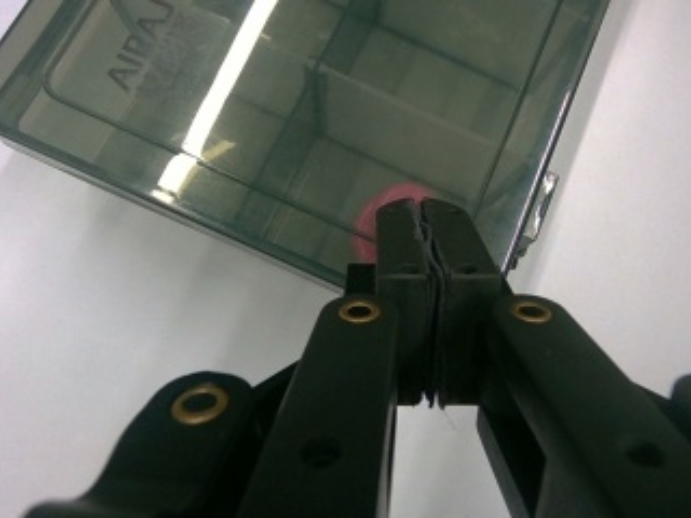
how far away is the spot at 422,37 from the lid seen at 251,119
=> Roughly 3 inches.
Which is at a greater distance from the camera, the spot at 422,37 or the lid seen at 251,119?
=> The spot at 422,37.
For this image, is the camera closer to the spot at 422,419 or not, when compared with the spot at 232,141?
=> Nope.
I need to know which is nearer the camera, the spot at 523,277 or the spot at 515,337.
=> The spot at 515,337.
